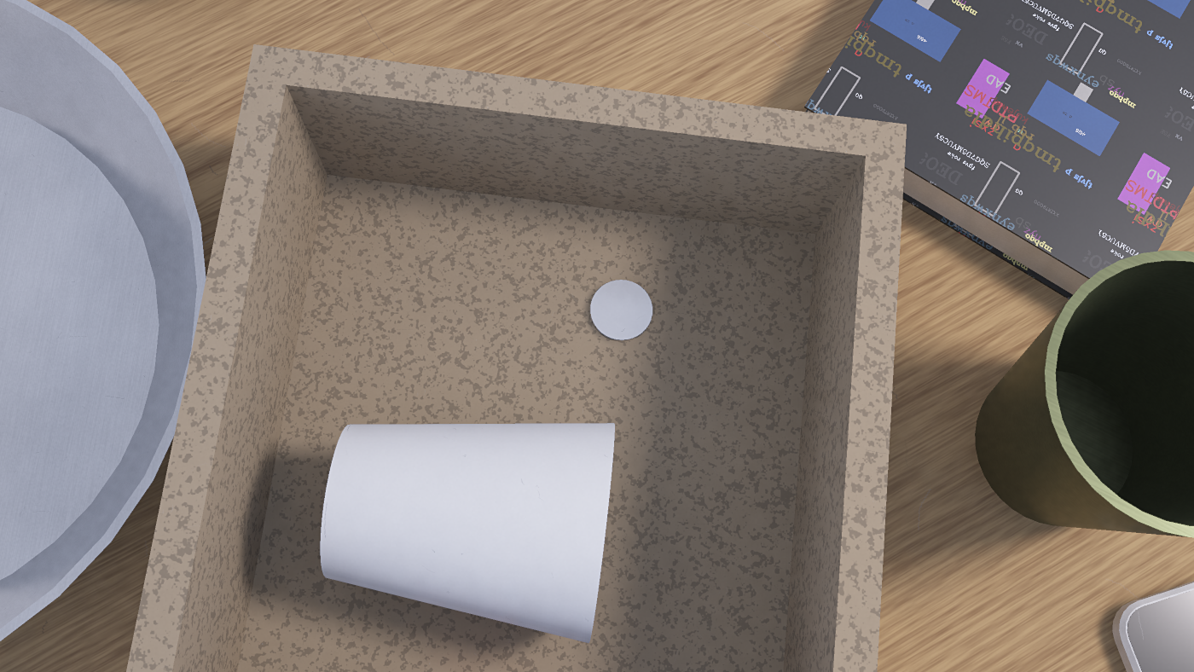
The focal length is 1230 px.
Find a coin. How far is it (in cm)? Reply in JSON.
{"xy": [621, 310], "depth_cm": 42.8}
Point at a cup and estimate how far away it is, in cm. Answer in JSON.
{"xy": [474, 518], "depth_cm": 34.8}
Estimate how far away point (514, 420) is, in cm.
41.9
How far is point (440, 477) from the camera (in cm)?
35.3
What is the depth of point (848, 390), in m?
0.356
